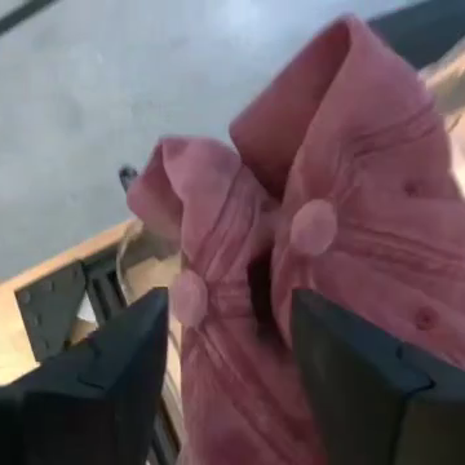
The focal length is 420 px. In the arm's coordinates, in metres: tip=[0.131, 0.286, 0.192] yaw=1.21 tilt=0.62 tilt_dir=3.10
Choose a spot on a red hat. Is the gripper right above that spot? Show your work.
Red hat: pixel (342, 270)
Spot straight below the gripper: (234, 311)
Error right in the picture ≈ 0.031 m
Error up in the picture ≈ 0.012 m
Picture right, in the arm's axes = (cos(yaw), sin(yaw)) = (cos(1.21), sin(1.21)) = (0.353, 0.936)
Picture up, in the arm's axes = (-sin(yaw), cos(yaw)) = (-0.936, 0.353)
Move = error right × picture right + error up × picture up = 0.031 × (0.353, 0.936) + 0.012 × (-0.936, 0.353) = (0.000, 0.033) m
Target = tip + move = (0.131, 0.286) + (0.000, 0.033) = (0.131, 0.319) m
Length of the move = √(0.000² + 0.033²) = 0.033 m
Lined up (within 0.02 m)? 0.033 ≥ 0.02, so no
